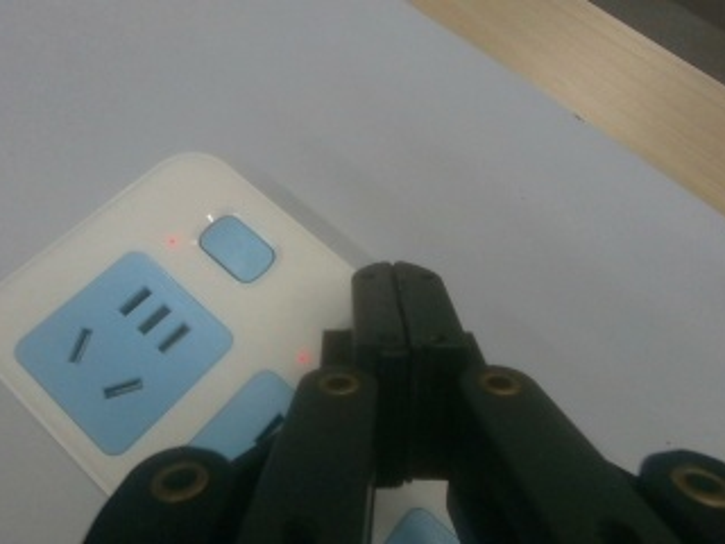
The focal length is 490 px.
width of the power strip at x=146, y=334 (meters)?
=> 0.069
